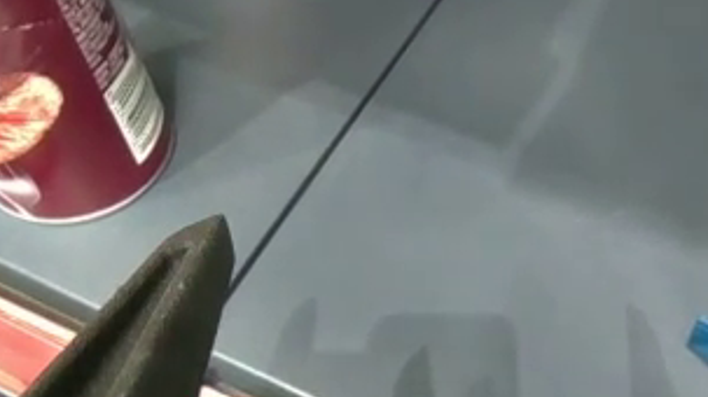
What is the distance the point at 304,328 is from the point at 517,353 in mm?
70

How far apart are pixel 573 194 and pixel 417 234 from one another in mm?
61

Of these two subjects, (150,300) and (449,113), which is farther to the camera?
(449,113)

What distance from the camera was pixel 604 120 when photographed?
0.302 metres

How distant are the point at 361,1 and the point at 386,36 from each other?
0.026 m

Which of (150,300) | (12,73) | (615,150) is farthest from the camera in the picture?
(615,150)

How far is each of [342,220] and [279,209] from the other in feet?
0.077

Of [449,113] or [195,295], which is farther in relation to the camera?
[449,113]

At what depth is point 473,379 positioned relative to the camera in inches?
9.29

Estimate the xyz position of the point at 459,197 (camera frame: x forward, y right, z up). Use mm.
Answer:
(283, 39, 0)

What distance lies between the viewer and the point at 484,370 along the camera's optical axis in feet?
0.779

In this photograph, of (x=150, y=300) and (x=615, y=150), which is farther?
(x=615, y=150)

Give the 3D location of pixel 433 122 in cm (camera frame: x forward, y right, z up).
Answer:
(30.7, 3.2, 3.0)

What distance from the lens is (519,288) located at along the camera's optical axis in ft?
0.840

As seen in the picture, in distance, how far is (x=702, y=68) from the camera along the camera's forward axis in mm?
317

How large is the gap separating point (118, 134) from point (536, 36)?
0.177 m

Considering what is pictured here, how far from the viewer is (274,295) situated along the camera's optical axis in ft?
0.861

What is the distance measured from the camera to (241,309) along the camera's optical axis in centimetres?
26.0

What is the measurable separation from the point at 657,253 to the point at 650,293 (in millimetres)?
18

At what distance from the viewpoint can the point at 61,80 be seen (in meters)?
0.239

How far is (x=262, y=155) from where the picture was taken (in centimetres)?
30.2

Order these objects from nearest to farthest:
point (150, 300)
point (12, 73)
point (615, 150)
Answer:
point (150, 300) → point (12, 73) → point (615, 150)

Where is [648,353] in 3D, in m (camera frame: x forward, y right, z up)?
(0.236, 0.096, -0.051)
